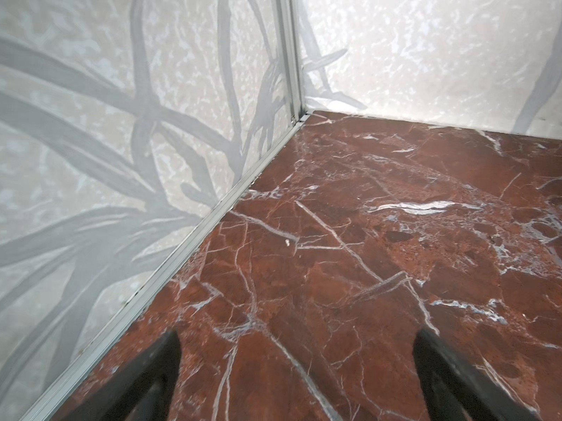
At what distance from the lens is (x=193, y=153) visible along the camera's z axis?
34.6 cm

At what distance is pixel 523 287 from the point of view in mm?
192

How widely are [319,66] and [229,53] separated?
182 millimetres

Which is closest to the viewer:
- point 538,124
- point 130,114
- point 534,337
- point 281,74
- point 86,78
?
point 534,337

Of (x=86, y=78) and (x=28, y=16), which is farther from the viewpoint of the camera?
(x=86, y=78)

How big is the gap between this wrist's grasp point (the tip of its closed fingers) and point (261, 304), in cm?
14.0

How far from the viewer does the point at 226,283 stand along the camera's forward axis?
25.1 cm

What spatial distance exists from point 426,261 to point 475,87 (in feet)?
0.987

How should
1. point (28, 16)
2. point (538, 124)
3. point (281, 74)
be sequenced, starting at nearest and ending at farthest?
point (28, 16), point (538, 124), point (281, 74)

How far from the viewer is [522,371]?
0.158 meters

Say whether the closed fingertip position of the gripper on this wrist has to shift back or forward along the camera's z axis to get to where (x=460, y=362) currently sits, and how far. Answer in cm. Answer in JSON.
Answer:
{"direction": "back", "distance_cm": 2.5}

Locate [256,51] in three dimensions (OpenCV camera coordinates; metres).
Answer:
(-0.039, -0.246, 0.395)

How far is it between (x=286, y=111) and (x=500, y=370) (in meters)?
0.488

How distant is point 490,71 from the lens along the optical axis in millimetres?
323

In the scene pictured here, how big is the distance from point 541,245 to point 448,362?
0.807ft

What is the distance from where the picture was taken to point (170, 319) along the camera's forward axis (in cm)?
23.6

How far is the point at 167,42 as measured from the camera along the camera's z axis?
280mm

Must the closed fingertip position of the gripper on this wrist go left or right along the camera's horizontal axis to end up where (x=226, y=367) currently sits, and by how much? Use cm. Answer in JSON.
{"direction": "left", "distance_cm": 5.0}

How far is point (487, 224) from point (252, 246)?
256 millimetres

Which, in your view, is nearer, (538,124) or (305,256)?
(305,256)

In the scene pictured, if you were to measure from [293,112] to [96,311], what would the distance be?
1.465 ft

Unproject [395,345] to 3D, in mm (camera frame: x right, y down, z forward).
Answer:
(93, 101, 185)

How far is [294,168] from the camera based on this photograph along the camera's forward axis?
1.168ft

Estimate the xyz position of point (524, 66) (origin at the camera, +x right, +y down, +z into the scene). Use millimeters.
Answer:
(338, -186, 303)

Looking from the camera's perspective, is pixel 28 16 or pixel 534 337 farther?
pixel 28 16

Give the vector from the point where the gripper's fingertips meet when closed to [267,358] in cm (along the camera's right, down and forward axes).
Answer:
(-1.7, 6.4, 10.3)

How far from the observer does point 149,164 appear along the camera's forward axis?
29.8 cm
